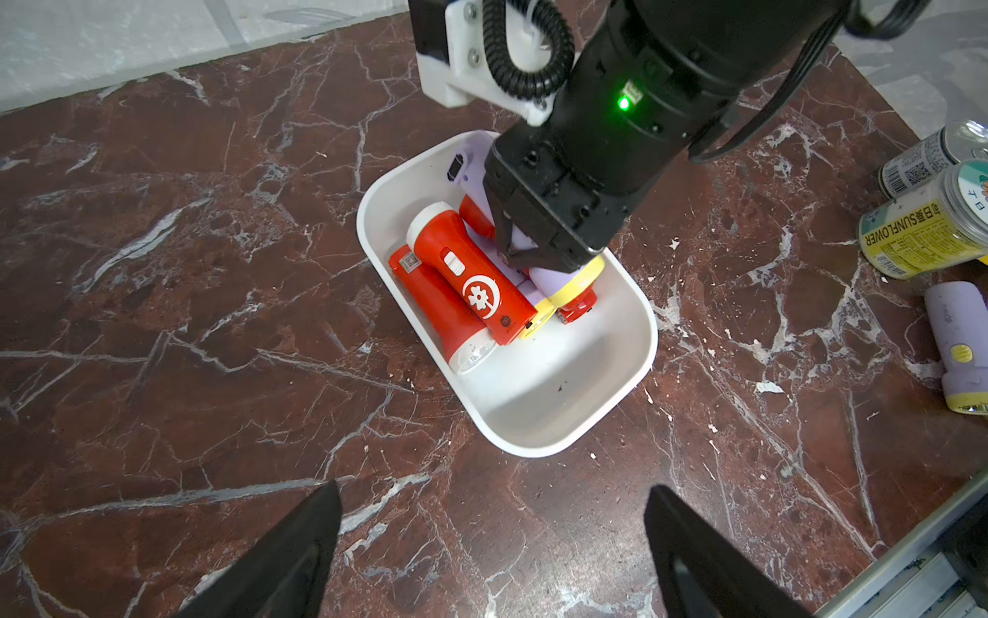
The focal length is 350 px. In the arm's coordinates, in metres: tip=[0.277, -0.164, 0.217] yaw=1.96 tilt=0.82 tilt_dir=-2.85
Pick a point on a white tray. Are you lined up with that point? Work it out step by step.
White tray: pixel (553, 380)
Spot straight below the gripper: (467, 461)
Error right in the picture ~ 0.078 m
Error up in the picture ~ 0.063 m
Picture right, in the arm's axes = (cos(yaw), sin(yaw)) = (cos(1.96), sin(1.96)) = (-0.379, 0.925)
Picture up, in the arm's axes = (-sin(yaw), cos(yaw)) = (-0.925, -0.379)
Move = error right * picture right + error up * picture up = 0.078 * (-0.379, 0.925) + 0.063 * (-0.925, -0.379) = (-0.088, 0.048) m
New position = tip + move = (0.277, -0.164) + (-0.088, 0.048) = (0.189, -0.116) m
Length of the move = sqrt((-0.088)**2 + 0.048**2) = 0.100 m
Lined up (within 0.02 m)? 0.100 >= 0.02, so no
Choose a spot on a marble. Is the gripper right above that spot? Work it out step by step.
Marble: pixel (217, 370)
Spot straight below the gripper: (467, 461)
Error right in the picture ~ -0.212 m
Error up in the picture ~ 0.070 m
Picture right, in the arm's axes = (cos(yaw), sin(yaw)) = (cos(1.96), sin(1.96)) = (-0.379, 0.925)
Picture up, in the arm's axes = (-sin(yaw), cos(yaw)) = (-0.925, -0.379)
Move = error right * picture right + error up * picture up = -0.212 * (-0.379, 0.925) + 0.070 * (-0.925, -0.379) = (0.016, -0.223) m
New position = tip + move = (0.277, -0.164) + (0.016, -0.223) = (0.293, -0.387) m
Length of the move = sqrt(0.016**2 + (-0.223)**2) = 0.224 m
Lined up (within 0.02 m)? 0.224 >= 0.02, so no
